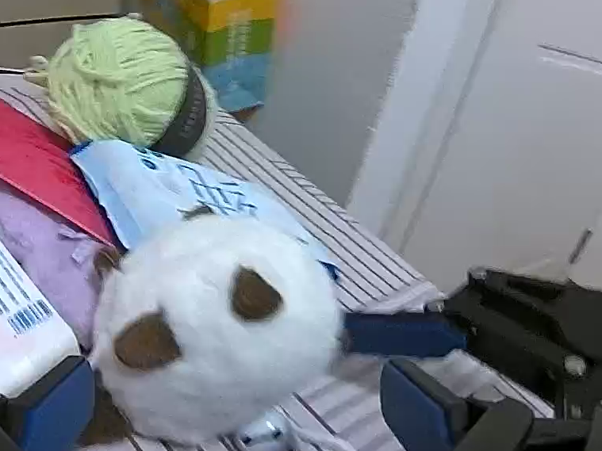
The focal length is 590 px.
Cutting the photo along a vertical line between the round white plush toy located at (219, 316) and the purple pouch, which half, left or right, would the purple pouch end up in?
left
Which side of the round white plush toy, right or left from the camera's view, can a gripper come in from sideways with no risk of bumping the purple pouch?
right
